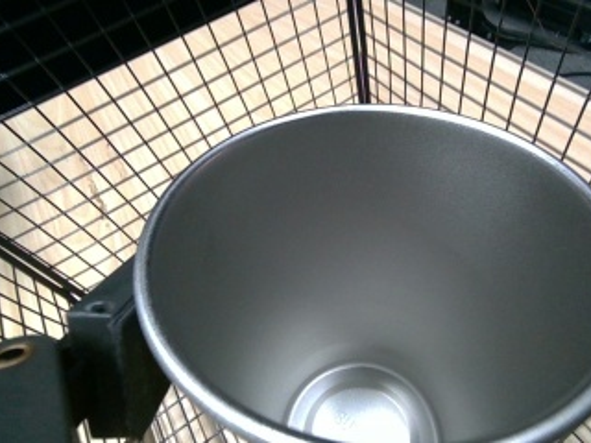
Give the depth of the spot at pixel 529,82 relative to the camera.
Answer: 29.6 cm, roughly.
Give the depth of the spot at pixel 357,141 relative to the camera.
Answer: 9.5 cm, roughly.
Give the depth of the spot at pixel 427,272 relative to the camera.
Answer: 11.1 cm, roughly.
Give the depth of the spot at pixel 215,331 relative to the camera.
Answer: 8.7 cm, roughly.
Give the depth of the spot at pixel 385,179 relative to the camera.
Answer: 9.9 cm, roughly.
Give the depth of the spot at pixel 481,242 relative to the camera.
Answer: 9.4 cm, roughly.
